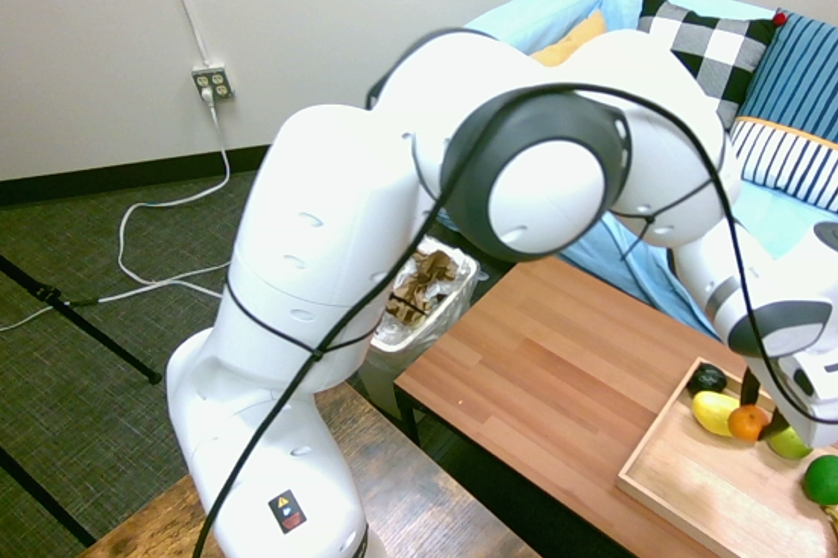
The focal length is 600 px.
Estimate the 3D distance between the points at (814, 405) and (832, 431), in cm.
4.8
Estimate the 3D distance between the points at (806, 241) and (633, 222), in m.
0.25
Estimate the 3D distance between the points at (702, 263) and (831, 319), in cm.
14.5
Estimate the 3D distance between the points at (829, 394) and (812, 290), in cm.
13.6
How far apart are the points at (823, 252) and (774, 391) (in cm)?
23.4
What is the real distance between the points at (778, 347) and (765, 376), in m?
0.17
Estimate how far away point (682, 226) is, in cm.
46.4
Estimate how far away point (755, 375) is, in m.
0.81
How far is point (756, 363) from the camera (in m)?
0.79
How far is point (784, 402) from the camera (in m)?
0.74
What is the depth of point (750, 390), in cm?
82.5
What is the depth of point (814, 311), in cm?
59.7
